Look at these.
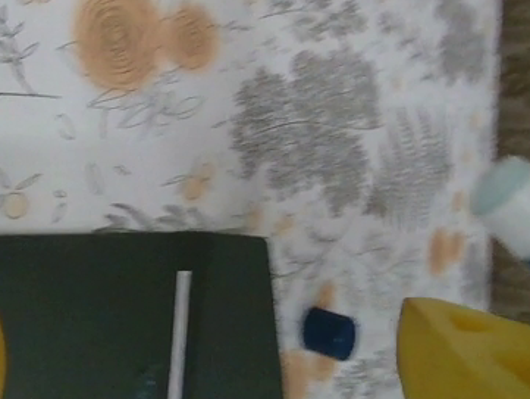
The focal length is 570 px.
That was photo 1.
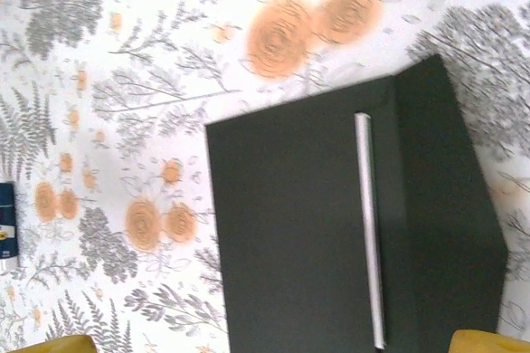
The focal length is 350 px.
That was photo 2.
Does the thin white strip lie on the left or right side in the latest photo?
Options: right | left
right
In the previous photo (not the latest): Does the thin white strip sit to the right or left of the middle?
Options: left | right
left
